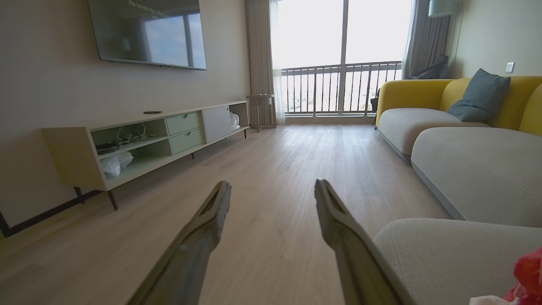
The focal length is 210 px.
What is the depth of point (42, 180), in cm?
115.3
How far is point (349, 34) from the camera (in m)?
3.168
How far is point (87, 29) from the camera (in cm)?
132.8
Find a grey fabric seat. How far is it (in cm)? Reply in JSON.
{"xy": [452, 257], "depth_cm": 33.1}
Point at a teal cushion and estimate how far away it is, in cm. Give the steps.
Location: (477, 108)
Edges: (466, 121), (499, 76)
Span in pixels = sqrt((499 - 466)**2 + (121 - 76)**2) = 56 px
Real span ~ 32.6 cm
Distance from the camera = focal length * real span / span in pixels = 210 * 32.6 / 56 = 122.2 cm
